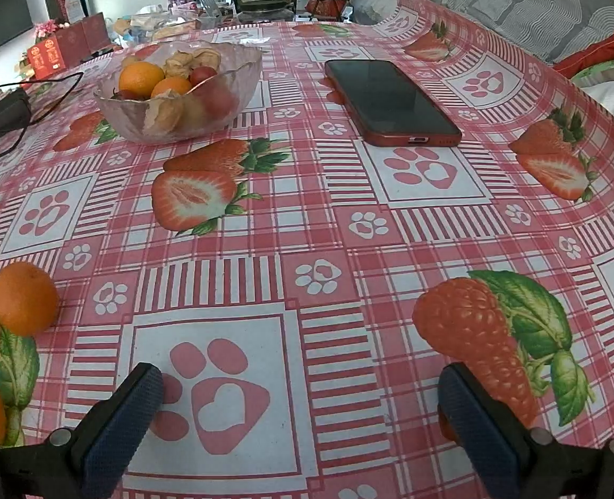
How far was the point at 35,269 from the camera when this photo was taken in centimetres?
11.6

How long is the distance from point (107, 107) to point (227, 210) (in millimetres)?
116

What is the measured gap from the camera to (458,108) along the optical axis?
253 mm

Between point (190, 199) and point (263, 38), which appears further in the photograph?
point (263, 38)

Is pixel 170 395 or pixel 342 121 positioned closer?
pixel 170 395

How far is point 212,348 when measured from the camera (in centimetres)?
11.6

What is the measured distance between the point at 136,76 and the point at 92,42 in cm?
274.3

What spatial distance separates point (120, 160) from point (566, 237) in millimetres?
303

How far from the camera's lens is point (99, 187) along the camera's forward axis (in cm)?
18.2

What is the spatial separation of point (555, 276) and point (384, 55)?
0.329 meters

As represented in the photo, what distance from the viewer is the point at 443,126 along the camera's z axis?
8.36 inches

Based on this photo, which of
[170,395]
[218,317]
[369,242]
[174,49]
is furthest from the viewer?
[174,49]

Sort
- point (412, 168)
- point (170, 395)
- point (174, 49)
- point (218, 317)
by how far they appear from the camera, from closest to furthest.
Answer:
1. point (170, 395)
2. point (218, 317)
3. point (412, 168)
4. point (174, 49)

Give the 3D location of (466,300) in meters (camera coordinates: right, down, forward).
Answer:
(0.070, 0.021, 0.131)

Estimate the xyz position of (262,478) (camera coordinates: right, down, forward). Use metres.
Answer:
(-0.014, 0.074, 0.087)

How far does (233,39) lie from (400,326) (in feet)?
1.505

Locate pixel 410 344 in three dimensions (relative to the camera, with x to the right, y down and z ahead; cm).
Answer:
(4.0, 3.6, 11.9)

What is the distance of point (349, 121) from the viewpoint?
0.226 meters

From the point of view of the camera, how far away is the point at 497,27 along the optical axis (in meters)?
1.239

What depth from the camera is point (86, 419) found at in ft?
0.205

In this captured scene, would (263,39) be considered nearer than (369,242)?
No

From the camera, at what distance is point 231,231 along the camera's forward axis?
154 mm

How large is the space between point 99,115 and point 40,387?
0.882 ft
